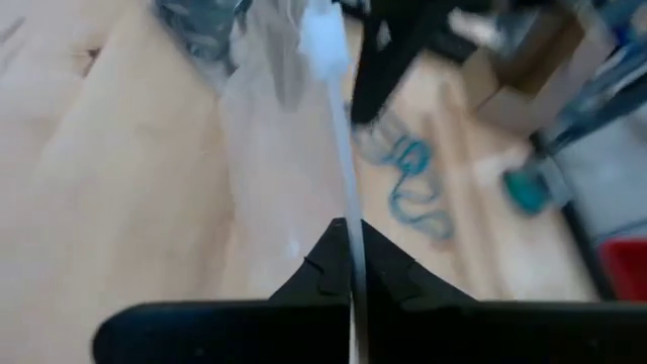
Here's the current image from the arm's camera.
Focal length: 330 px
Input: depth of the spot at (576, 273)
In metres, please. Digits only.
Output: 0.381
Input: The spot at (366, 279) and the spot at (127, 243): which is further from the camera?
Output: spot at (127, 243)
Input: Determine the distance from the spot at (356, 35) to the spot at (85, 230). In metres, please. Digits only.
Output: 0.373
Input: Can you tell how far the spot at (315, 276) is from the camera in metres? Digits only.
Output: 0.067
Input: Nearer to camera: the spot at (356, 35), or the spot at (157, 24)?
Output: spot at (157, 24)
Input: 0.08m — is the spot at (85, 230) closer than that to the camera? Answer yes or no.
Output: no
